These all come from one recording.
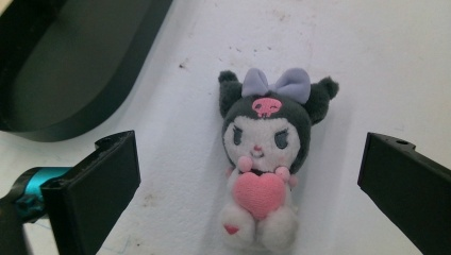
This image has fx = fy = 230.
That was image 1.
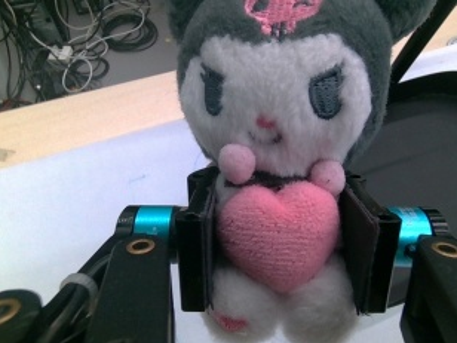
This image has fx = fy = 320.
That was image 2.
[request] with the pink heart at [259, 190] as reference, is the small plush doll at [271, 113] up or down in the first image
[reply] up
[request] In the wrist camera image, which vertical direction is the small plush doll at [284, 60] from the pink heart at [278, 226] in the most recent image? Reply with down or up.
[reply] up
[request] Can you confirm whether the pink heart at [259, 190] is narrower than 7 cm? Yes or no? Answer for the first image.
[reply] yes
